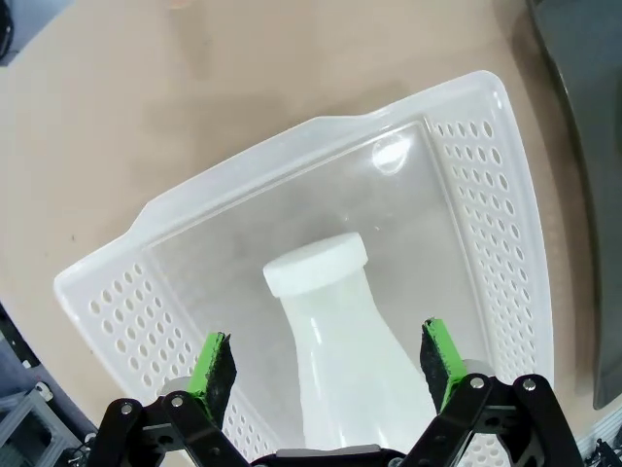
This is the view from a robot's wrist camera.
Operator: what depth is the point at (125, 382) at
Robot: I'd say 14.9 cm.
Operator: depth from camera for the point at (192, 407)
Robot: It's roughly 9.6 cm from the lens.
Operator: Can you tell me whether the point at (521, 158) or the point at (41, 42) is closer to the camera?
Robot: The point at (521, 158), I think.
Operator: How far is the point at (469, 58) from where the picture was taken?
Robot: It's roughly 17.3 cm from the lens.
